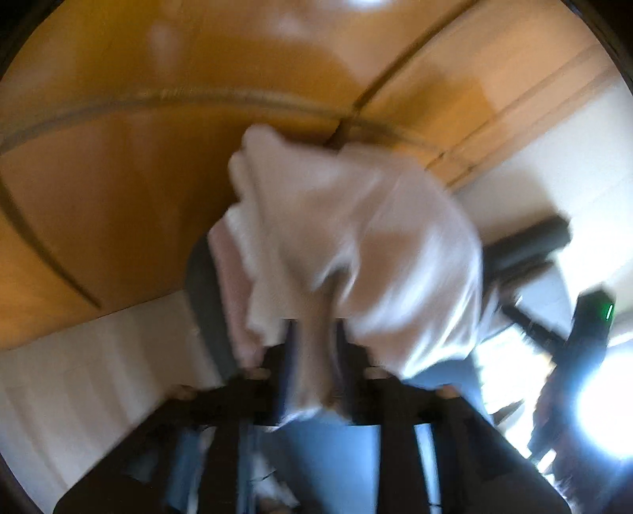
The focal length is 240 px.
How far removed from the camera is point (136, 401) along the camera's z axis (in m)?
0.496

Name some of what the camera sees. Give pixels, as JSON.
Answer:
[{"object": "black armrest", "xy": [530, 241]}, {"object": "white garment", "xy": [356, 237]}]

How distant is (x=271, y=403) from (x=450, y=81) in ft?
1.269

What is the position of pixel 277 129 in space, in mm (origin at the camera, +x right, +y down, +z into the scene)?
(-37, -145, 232)

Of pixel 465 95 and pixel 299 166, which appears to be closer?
pixel 299 166

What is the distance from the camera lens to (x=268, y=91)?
0.173 meters

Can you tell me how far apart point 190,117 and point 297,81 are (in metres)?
0.098

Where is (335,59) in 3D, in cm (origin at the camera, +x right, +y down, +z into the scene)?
(2.1, -18.5, 16.2)

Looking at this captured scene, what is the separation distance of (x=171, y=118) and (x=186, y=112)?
0.043ft

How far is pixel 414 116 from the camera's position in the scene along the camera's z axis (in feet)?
0.962

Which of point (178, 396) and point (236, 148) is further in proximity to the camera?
point (236, 148)

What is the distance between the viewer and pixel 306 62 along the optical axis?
6.09 inches

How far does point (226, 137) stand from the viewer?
0.207 metres

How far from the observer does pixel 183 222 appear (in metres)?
0.315

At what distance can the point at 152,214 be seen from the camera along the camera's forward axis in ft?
0.838

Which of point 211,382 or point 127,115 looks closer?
point 127,115

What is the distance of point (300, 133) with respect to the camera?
0.257 m

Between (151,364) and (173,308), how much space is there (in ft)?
0.634
